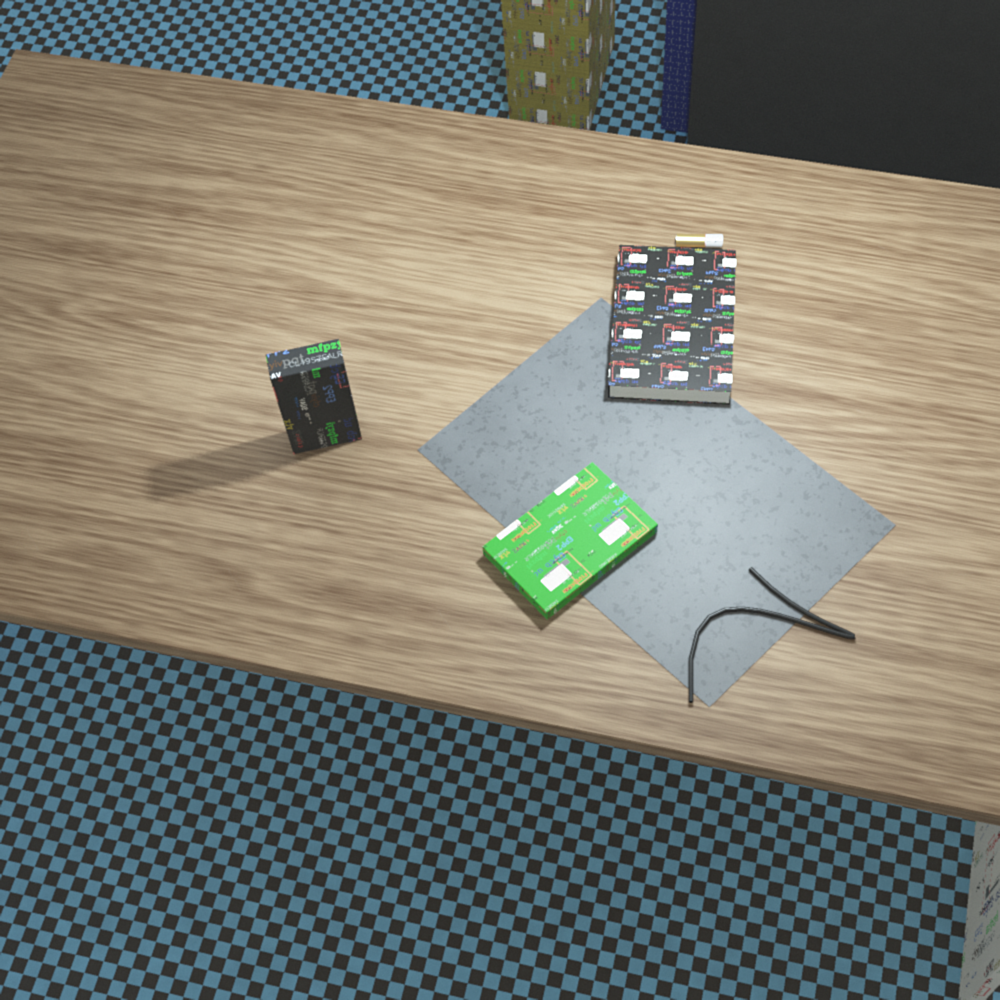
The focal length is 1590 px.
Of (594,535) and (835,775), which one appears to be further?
(594,535)

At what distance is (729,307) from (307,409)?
1.930ft

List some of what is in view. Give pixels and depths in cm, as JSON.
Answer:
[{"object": "book", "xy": [673, 324], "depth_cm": 214.1}, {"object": "box", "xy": [569, 540], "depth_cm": 199.4}]

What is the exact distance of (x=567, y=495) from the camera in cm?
202.7

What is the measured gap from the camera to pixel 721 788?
8.939 feet

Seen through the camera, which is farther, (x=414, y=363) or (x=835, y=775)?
(x=414, y=363)

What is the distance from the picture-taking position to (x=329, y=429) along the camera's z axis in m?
2.075

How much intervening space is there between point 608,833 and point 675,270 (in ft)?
3.346

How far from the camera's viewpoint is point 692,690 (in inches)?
74.85

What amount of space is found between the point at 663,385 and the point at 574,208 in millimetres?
353

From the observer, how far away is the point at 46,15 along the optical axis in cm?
376.5

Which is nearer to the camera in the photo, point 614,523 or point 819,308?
point 614,523

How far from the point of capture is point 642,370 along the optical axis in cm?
210.6

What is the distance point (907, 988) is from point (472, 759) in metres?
0.808

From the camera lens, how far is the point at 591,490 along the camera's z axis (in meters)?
2.029

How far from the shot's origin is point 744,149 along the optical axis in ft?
10.950

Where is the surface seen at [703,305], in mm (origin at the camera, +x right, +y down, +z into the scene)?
(276, -264, 2154)

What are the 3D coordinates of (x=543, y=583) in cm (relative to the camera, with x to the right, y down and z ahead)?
(5.4, 10.3, 196.5)
